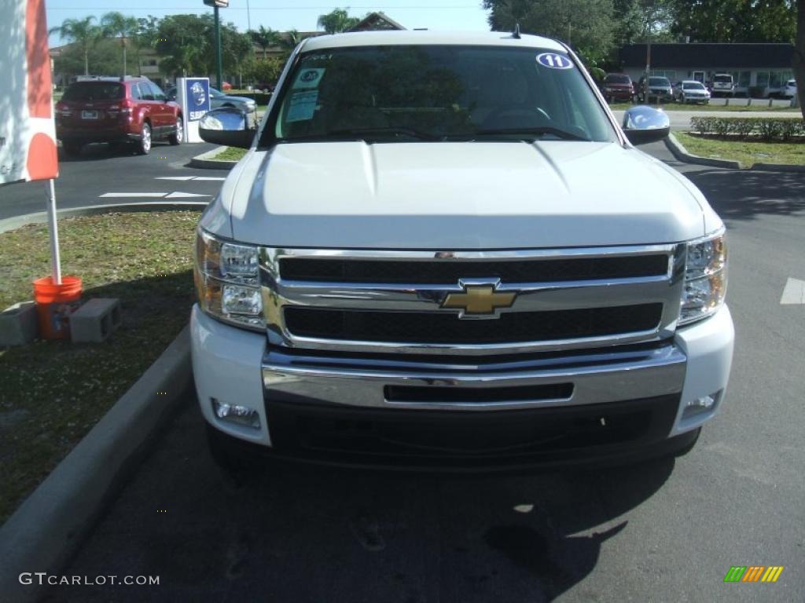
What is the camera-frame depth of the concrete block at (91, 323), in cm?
506.6
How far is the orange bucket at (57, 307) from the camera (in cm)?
512.5
